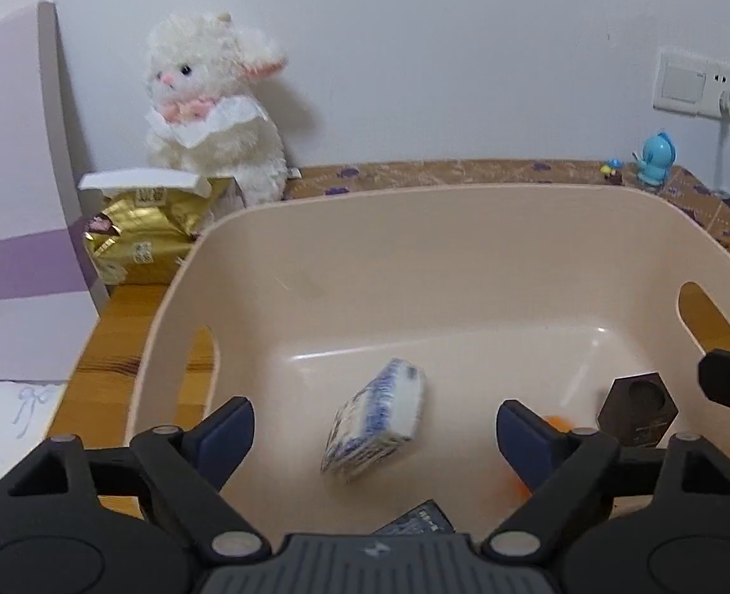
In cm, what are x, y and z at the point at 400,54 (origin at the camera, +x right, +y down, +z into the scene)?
(4.1, -29.1, 51.8)

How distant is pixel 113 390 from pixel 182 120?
0.901 feet

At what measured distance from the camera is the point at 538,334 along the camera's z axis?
340 mm

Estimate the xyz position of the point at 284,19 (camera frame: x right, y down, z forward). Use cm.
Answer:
(-9.7, -32.4, 48.3)

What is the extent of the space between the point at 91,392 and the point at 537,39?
0.61 m

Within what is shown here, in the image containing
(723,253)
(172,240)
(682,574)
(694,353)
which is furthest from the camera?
(172,240)

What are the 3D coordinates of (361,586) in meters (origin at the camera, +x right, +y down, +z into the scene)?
(-0.001, 0.037, 0.052)

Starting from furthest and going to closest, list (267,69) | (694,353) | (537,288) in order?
(267,69)
(537,288)
(694,353)

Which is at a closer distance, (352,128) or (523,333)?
(523,333)

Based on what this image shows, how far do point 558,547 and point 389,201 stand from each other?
0.796 ft

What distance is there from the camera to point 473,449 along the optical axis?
27.5cm

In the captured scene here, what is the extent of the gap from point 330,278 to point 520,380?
14.6 centimetres

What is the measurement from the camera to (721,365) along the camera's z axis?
128 mm

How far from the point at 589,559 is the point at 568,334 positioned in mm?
313

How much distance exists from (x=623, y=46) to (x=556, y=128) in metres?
0.15

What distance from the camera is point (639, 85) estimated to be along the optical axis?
0.53 meters

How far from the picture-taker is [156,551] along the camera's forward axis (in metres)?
0.06

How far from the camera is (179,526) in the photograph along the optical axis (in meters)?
0.07

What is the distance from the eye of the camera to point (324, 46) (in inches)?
20.02

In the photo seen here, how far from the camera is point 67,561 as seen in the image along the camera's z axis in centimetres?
4.9

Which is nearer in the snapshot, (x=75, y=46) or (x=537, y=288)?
(x=537, y=288)

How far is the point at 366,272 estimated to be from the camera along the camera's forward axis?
1.019 feet

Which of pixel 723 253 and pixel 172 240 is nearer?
pixel 723 253
